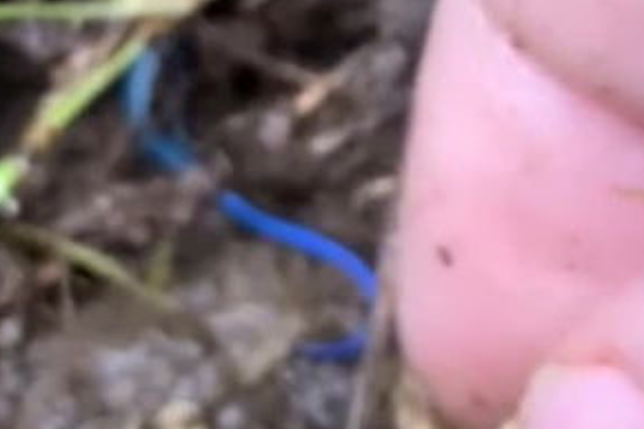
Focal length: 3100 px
The camera is separated from the blue plastic string by 6 inches.
